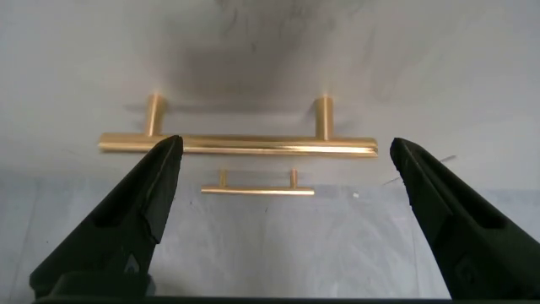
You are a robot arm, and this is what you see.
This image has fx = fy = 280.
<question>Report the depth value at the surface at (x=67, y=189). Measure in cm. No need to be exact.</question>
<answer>It's about 58 cm away.</answer>
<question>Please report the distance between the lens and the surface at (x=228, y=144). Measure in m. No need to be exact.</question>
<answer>About 0.16 m.</answer>
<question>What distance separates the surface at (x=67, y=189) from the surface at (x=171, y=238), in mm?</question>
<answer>It's about 250 mm.</answer>
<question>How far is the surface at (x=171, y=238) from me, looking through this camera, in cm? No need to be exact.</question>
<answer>I'd estimate 54 cm.</answer>
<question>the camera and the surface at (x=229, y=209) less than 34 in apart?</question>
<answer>Yes</answer>
